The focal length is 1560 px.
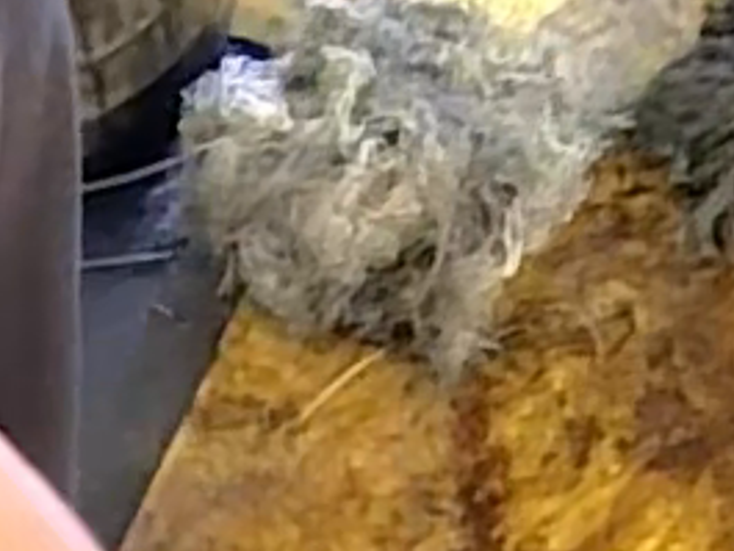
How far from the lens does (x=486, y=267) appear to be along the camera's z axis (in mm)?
695

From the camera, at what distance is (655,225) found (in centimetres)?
76.6

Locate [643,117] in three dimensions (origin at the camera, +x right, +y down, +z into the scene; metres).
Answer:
(0.134, -0.076, 0.762)

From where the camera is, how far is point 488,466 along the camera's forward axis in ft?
2.292

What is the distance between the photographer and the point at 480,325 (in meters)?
0.717

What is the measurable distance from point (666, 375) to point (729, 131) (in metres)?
0.119

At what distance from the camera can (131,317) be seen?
0.729 metres

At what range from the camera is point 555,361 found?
726mm

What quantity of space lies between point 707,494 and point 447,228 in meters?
0.166

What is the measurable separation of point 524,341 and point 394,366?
6.3cm

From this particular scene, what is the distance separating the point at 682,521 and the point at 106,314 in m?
0.281

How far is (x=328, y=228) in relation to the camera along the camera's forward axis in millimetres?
683

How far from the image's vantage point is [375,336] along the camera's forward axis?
718 mm

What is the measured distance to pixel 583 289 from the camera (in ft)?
2.449

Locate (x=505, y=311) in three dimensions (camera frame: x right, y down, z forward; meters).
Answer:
(0.065, 0.017, 0.731)

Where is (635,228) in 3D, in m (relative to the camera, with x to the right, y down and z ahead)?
(0.130, -0.023, 0.763)

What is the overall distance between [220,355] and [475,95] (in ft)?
0.555

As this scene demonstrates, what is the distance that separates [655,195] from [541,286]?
0.079m
